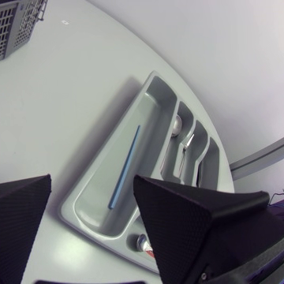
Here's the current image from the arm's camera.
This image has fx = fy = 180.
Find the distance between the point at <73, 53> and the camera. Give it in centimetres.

32.6cm

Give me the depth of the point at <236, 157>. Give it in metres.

0.925m

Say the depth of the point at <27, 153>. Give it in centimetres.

19.2cm

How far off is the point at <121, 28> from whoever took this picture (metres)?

0.545m

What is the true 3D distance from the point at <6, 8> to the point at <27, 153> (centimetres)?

19.3cm

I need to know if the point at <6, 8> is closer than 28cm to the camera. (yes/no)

yes

